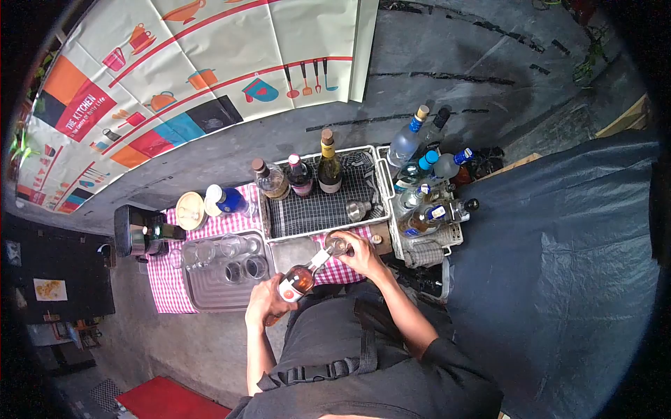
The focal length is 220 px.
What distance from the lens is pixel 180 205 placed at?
74.4 cm

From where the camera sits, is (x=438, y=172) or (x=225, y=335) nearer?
(x=438, y=172)

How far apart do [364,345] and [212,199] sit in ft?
1.740

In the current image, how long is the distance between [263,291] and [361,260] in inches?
9.74

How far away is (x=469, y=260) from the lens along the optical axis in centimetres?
70.4

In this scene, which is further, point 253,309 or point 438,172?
point 438,172

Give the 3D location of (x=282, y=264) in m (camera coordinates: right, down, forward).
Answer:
(-0.185, 0.185, 0.704)

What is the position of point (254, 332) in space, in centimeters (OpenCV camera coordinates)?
(-18.3, 27.3, 40.2)

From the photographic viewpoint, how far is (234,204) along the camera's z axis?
0.626 m

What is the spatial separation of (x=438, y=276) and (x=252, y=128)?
925 millimetres

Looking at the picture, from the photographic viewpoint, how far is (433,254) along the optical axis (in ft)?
2.062

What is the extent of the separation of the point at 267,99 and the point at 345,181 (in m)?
0.426

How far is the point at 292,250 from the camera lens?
70.7 centimetres

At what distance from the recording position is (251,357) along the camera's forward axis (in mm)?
376

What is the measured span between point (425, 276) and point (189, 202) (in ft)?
3.559

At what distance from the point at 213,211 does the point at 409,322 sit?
748 mm

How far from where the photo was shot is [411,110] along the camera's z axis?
21.43 inches

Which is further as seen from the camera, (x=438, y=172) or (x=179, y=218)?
(x=179, y=218)

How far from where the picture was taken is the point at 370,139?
696 mm

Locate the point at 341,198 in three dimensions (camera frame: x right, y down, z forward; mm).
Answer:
(18, -42, 745)

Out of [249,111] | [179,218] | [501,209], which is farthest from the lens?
[179,218]

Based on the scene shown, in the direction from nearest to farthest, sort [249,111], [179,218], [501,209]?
[249,111] < [501,209] < [179,218]

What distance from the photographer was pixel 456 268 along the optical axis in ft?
2.628
